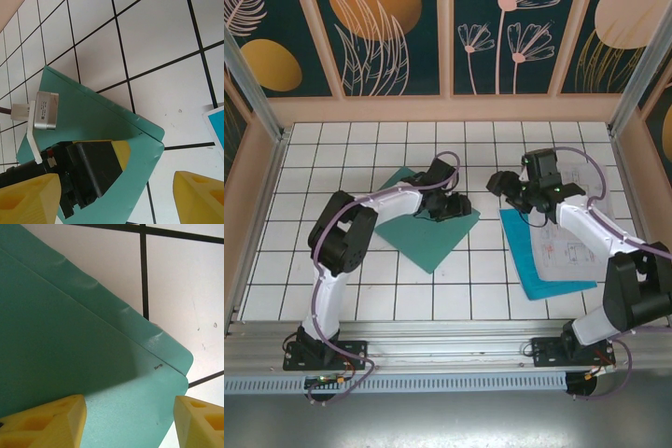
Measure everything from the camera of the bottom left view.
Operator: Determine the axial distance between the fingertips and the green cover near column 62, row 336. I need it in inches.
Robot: 0.2
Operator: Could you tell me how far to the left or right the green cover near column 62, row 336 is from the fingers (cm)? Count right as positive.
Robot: -3.0
